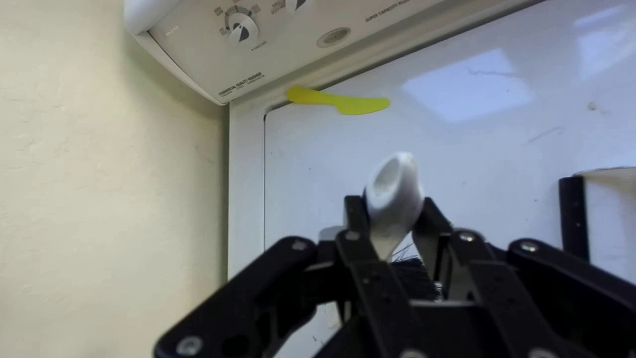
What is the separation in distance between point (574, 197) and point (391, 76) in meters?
0.217

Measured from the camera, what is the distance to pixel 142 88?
1.883 feet

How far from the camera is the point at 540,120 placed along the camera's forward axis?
30.7 centimetres

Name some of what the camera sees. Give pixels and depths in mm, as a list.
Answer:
- smooth plastic handle (399,196): 155 mm
- wall (110,199): 515 mm

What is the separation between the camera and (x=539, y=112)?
0.309m

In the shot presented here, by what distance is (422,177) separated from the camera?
14.47 inches

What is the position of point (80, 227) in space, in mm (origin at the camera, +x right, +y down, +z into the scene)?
(-318, 63, 482)

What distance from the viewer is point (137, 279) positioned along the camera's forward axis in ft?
1.736

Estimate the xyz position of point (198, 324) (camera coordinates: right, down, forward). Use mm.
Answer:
(-29, 34, 86)

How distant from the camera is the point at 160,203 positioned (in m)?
0.571

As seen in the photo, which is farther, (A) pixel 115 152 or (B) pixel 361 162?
(A) pixel 115 152

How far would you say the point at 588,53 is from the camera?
294 millimetres

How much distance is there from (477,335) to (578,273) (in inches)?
1.73

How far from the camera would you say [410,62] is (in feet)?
1.306

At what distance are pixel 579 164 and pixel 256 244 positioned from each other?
0.396 metres

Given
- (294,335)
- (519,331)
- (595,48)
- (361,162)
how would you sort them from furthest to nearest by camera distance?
(294,335)
(361,162)
(595,48)
(519,331)

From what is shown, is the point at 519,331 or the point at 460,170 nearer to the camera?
the point at 519,331

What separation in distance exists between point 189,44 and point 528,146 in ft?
1.416
